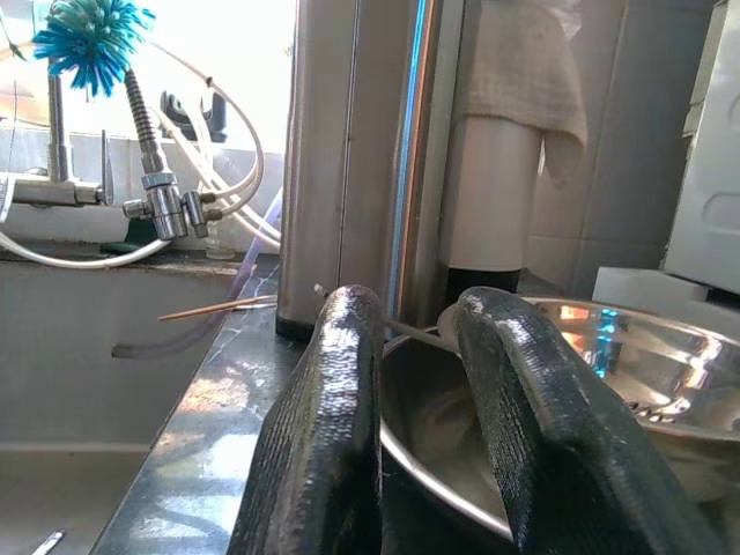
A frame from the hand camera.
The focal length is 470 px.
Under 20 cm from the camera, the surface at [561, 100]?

No

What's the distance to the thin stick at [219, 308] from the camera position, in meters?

It's about 0.360 m away.

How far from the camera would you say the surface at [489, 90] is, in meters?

That's 0.406 m.

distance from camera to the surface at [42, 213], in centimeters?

Roughly 51.0 cm from the viewpoint.

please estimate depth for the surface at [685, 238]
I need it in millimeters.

It's about 436 mm away.

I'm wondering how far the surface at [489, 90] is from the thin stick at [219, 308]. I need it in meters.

That's roughly 0.298 m.

